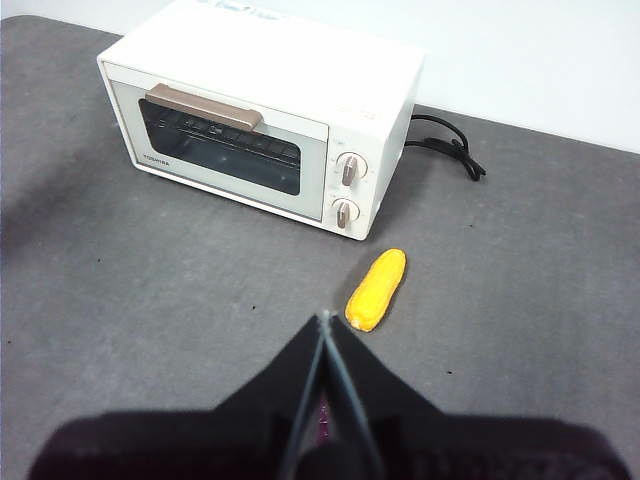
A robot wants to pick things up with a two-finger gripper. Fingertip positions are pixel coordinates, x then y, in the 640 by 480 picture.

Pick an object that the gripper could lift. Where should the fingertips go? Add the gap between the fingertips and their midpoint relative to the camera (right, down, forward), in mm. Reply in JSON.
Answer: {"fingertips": [[355, 282], [398, 302]], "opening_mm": 61, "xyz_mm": [63, 70, 581]}

